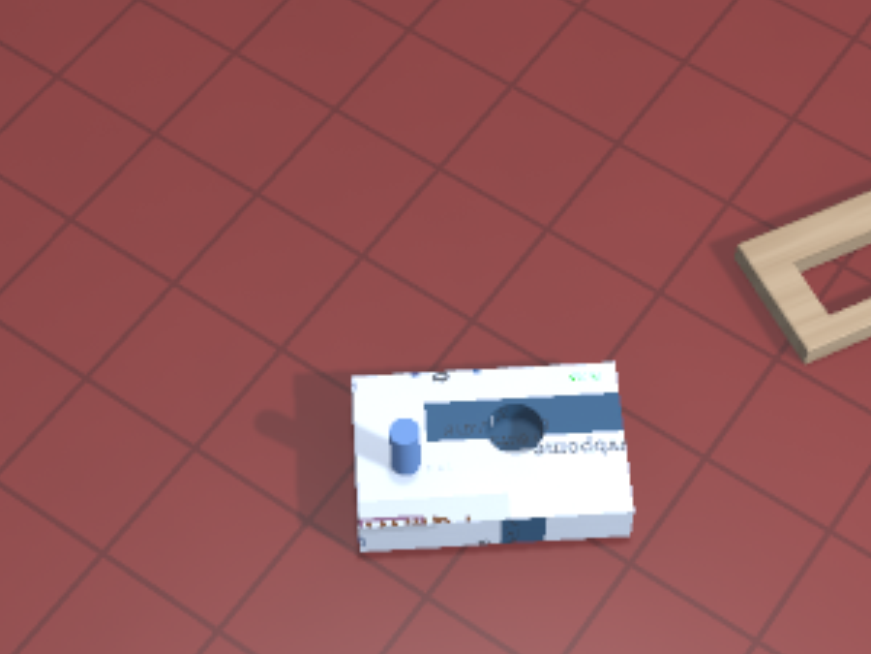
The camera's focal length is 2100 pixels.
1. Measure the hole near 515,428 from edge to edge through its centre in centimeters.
2
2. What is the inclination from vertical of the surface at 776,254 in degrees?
90
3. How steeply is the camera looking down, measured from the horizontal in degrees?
58
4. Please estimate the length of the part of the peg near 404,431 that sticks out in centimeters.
2
